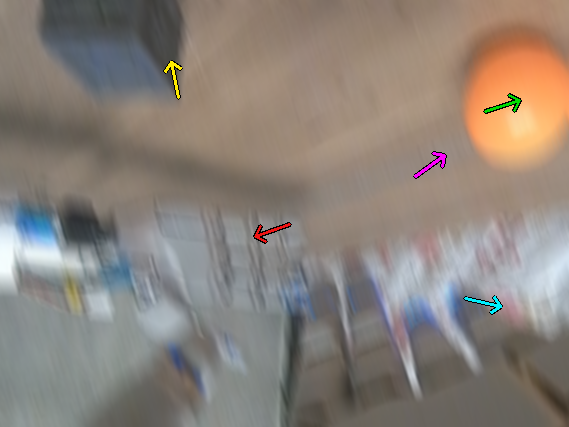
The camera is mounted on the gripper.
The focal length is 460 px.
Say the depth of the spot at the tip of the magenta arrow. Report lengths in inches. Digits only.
18.9
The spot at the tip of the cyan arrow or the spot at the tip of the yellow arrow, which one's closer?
spot at the tip of the yellow arrow
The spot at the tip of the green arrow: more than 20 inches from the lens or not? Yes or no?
No
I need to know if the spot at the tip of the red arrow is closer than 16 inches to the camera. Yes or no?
No
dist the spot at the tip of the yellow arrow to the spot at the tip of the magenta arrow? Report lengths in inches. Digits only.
11.5
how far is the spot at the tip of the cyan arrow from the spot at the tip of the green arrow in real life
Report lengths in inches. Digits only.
17.5
